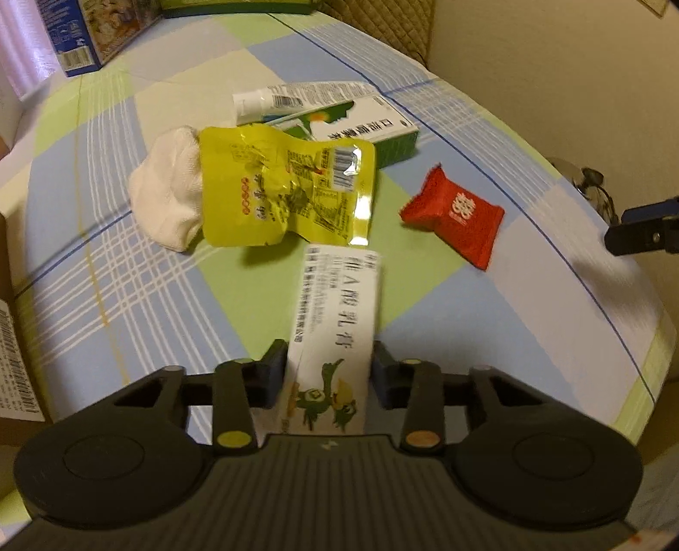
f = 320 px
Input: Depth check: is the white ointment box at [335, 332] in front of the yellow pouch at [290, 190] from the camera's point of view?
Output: Yes.
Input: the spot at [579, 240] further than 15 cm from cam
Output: Yes.
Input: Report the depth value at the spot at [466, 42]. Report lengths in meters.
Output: 0.61 m.
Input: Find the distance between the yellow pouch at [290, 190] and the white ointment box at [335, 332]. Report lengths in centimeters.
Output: 8 cm.
